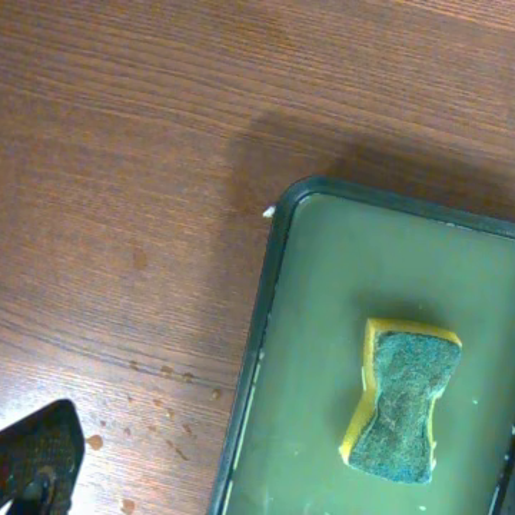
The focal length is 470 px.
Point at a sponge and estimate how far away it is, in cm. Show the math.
Position in the image: (405, 398)
Edges: (383, 478), (417, 322)
Apparent size = √((417 - 383)² + (478 - 322)²) = 160 px
Physical size ≈ 9.6 cm
Distance = focal length · physical size / apparent size = 470 · 9.6 / 160 = 28.2 cm
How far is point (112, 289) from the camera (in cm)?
30.6
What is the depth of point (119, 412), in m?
0.31
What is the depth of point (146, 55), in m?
0.29
